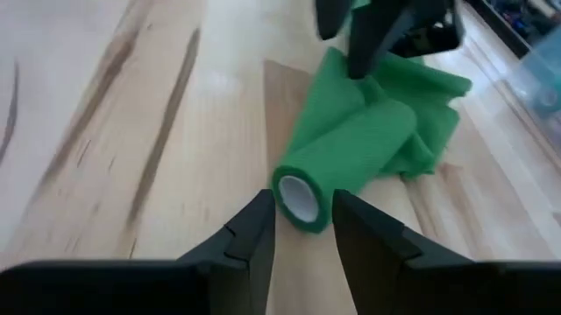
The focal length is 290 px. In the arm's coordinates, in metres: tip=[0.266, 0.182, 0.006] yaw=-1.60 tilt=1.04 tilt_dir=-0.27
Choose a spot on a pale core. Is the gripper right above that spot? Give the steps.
Pale core: pixel (299, 200)
Going straight down, the gripper lands at: (282, 227)
Gap right in the picture ~ 0.004 m
Gap up in the picture ~ 0.008 m
Picture right, in the arm's axes = (cos(yaw), sin(yaw)) = (cos(-1.60), sin(-1.60)) = (-0.029, -1.000)
Picture up, in the arm's axes = (-sin(yaw), cos(yaw)) = (1.000, -0.029)
Move = gap right * picture right + gap up * picture up = 0.004 * (-0.029, -1.000) + 0.008 * (1.000, -0.029) = (0.008, -0.004) m
Goal = tip + move = (0.266, 0.182) + (0.008, -0.004) = (0.274, 0.178) m
Length of the move = sqrt(0.008**2 + (-0.004)**2) = 0.009 m
Lined up (within 0.02 m)? 0.009 < 0.02, so yes
